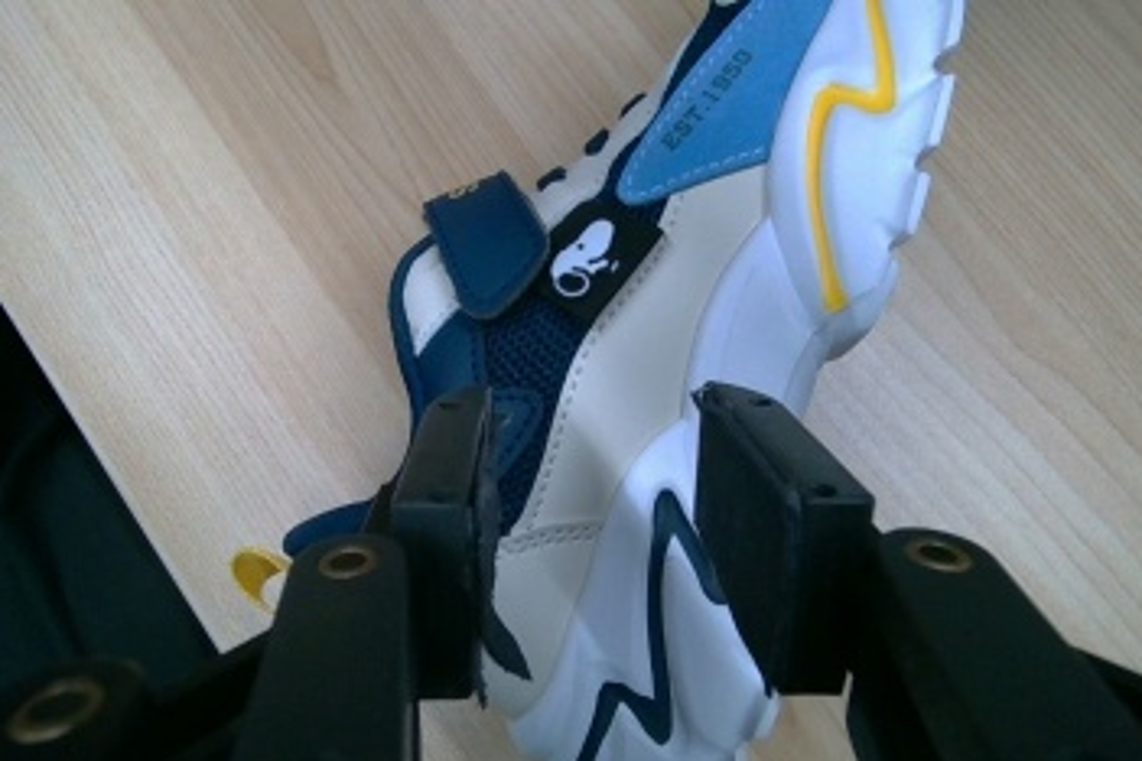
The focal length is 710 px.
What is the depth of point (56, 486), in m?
0.28
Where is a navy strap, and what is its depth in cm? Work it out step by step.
Location: (489, 245)
Opposite edges: (446, 266), (539, 225)
Size in pixels = sqrt((539 - 446)^2 + (266 - 225)^2) = 102 px
Physical size ≈ 2.0 cm
Distance = focal length * physical size / size in pixels = 710 * 2.0 / 102 = 13.9 cm
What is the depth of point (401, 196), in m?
0.22
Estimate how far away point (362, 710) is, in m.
0.05
